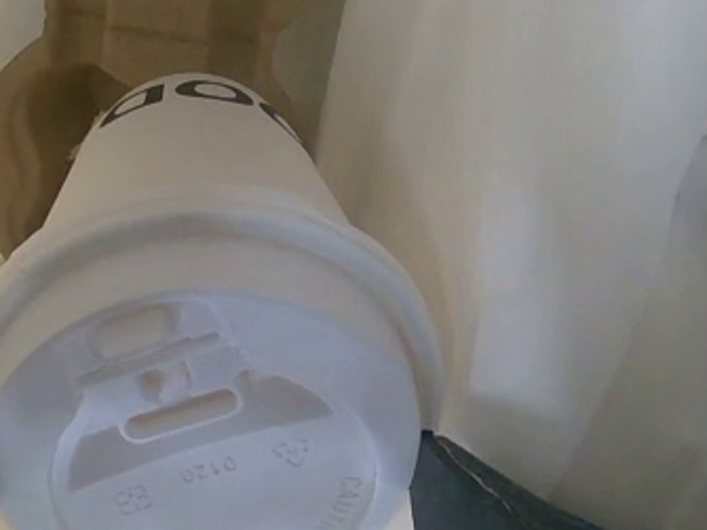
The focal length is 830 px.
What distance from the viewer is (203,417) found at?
0.132 metres

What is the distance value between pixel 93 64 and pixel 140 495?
0.399 ft

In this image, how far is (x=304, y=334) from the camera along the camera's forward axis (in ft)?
0.421

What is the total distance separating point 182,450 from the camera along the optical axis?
0.134 m

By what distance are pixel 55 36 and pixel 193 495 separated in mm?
127

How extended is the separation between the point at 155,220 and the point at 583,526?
0.073 meters

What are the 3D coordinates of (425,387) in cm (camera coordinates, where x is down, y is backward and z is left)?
(2.1, -14.5, -1.2)

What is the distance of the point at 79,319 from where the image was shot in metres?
0.118

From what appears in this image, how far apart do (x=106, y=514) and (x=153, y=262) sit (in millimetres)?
46

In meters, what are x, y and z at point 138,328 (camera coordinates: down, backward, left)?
(0.009, -0.121, 0.032)

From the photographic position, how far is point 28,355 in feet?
0.387

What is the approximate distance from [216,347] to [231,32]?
11.6cm

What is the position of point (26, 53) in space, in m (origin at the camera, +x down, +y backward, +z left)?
(-0.055, -0.208, 0.084)

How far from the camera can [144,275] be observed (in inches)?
4.77

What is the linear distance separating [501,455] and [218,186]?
0.210 ft

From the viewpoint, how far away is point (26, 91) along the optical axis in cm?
20.8

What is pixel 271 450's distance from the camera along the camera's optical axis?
5.43 inches

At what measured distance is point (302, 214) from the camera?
0.133 metres
